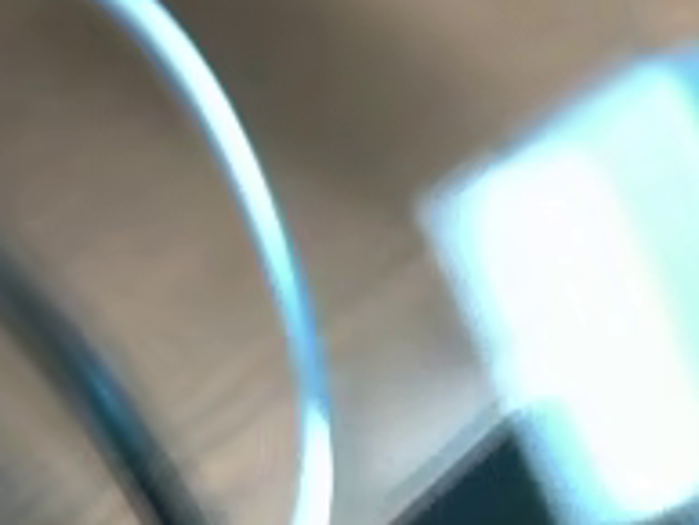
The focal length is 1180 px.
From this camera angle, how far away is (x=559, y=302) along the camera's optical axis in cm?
9.4

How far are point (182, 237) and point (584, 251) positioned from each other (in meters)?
0.294

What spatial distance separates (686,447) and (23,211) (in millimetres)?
277

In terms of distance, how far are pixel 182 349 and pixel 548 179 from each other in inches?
11.01

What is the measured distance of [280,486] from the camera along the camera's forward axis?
0.379 meters

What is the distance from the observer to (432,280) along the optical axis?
1.536 ft

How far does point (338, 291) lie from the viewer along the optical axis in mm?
426

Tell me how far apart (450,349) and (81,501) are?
0.608ft

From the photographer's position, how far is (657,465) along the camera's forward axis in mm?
88

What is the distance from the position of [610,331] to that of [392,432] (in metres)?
0.341

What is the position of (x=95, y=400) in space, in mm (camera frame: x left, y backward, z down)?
(73, -335, 40)

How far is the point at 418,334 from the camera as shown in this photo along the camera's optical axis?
17.84 inches

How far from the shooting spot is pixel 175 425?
354 mm

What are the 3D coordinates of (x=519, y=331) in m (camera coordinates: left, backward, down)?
(-0.014, -0.095, 0.006)

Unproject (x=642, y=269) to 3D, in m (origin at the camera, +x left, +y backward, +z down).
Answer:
(-0.022, -0.091, 0.001)

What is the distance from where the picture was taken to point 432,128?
49.6 cm

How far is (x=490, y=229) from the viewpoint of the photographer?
97mm
